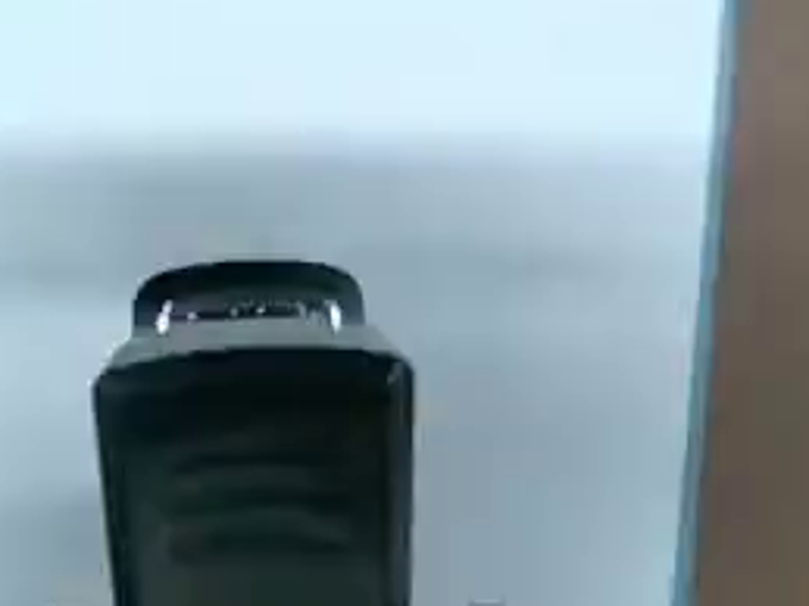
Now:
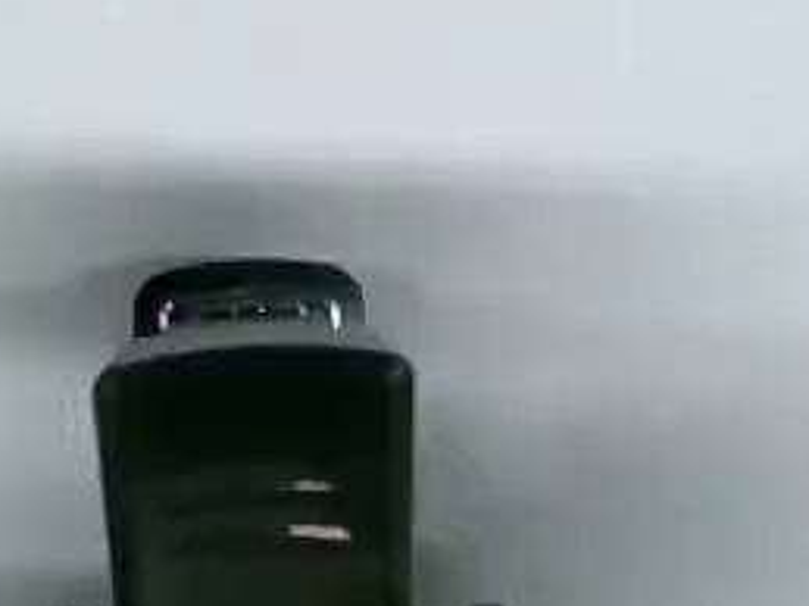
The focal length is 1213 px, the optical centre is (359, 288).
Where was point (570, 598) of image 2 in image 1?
[452, 399]
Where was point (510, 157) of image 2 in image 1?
[375, 31]
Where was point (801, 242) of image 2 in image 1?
[625, 89]
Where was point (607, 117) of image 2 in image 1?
out of view
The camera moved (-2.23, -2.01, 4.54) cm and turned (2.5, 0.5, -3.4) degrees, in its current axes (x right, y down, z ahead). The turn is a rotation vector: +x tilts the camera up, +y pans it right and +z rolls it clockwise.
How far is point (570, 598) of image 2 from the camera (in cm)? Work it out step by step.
Match in image 1: (452, 399)
Lens distortion: small
Without the rotation = (452, 399) rotated by (-2.5, -0.5, 3.4) degrees = (433, 458)
Disparity in y = 458 - 598 = -140 px
Pixels from centre = 458 - 288 = 170 px
Depth = (focal length * move down - pixels from centre * move ahead) / disparity = (1213 * (-2.01) - 170 * 4.54) / (-140) = (-2438.13 - 771.8) / (-140) = -3209.93 / (-140) = 22.9 cm
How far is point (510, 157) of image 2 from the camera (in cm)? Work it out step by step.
Match in image 1: (375, 31)
Lens distortion: small
Without the rotation = (375, 31) rotated by (-2.5, -0.5, 3.4) degrees = (378, 87)
Disparity in x = 378 - 510 = -132 px
Pixels from centre = 378 - 359 = 19 px
Depth = (focal length * move right - pixels from centre * move ahead) / disparity = (1213 * (-2.23) - 19 * 4.54) / (-132) = (-2704.99 - 86.26) / (-132) = -2791.25 / (-132) = 21.1 cm
